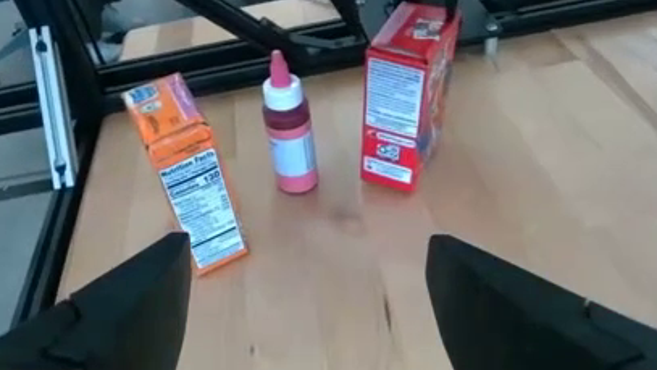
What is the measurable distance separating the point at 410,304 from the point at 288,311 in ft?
0.260

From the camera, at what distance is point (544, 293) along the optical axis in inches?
3.24

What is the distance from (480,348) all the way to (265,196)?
34.4 centimetres

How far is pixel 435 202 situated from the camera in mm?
406

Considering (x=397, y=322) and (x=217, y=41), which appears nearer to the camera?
(x=397, y=322)

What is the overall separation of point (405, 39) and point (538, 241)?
16.3 cm

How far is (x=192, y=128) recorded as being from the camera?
29.8 centimetres

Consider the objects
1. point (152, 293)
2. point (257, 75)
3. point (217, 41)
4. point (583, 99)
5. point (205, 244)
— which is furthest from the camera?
point (217, 41)

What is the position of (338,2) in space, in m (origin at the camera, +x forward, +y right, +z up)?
(0.362, 0.006, 0.126)

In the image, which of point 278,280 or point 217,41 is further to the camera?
point 217,41

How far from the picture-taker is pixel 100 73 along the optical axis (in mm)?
541

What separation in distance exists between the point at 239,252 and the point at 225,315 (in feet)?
0.157

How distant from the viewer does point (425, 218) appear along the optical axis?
395 millimetres

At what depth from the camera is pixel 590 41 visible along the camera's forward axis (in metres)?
0.536

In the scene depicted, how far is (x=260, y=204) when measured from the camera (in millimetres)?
420

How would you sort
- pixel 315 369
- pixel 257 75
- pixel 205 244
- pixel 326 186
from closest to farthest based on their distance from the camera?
pixel 315 369, pixel 205 244, pixel 326 186, pixel 257 75

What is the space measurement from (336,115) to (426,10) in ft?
0.489

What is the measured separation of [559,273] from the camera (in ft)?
1.161

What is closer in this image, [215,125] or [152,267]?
[152,267]

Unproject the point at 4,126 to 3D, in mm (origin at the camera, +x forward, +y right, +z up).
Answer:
(518, -346, 62)

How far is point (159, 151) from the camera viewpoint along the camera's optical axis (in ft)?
0.960

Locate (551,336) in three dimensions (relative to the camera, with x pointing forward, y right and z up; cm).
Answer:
(7.2, 2.8, -2.0)

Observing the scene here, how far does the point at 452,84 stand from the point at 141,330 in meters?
0.472
